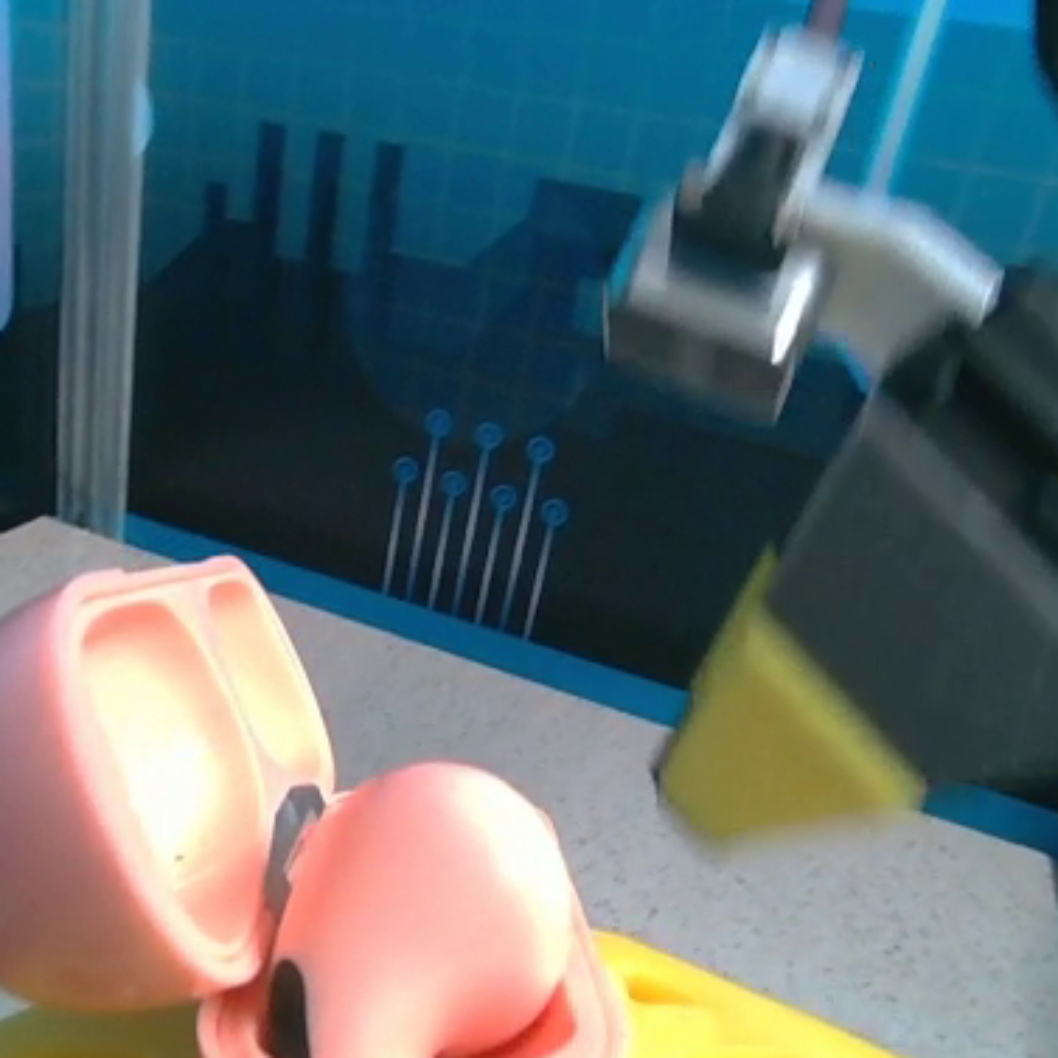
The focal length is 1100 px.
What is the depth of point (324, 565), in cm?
82.1
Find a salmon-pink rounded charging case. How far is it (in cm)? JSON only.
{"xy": [133, 697], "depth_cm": 6.4}
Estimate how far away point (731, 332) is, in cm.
21.6
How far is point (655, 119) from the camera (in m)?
0.627
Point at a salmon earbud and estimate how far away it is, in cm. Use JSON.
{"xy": [427, 916], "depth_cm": 5.1}
